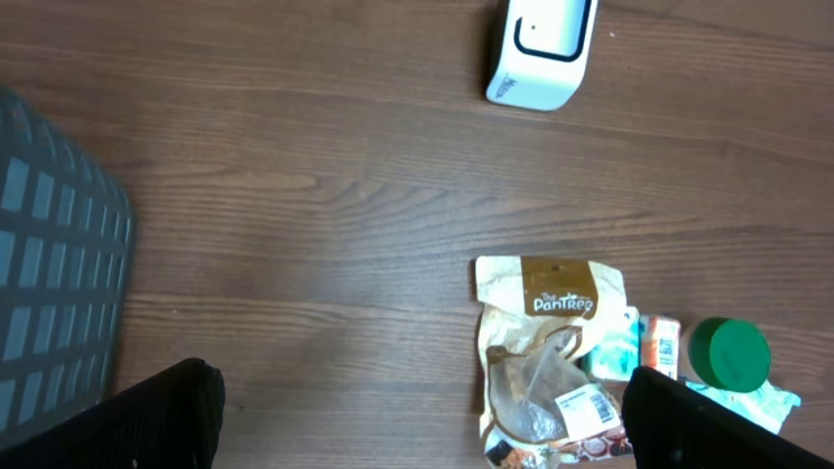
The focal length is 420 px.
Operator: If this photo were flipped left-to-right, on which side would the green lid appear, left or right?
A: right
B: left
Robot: B
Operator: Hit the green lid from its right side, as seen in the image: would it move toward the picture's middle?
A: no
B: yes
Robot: B
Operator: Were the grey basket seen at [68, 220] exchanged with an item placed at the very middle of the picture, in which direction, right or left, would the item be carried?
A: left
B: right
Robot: A
